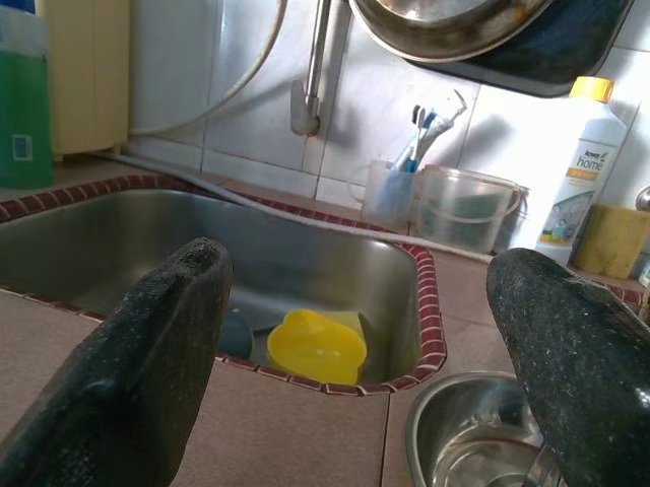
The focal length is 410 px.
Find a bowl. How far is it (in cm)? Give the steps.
Pixel: (315, 347)
Edges: (271, 333), (363, 360)
Size in pixels = √((363 − 271)² + (360 − 333)²) = 96 px
True size ≈ 10.5 cm
Distance = focal length × true size / size in pixels = 410 × 10.5 / 96 = 44.8 cm
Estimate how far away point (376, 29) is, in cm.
51.6
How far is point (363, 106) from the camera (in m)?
0.578
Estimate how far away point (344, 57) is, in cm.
56.5
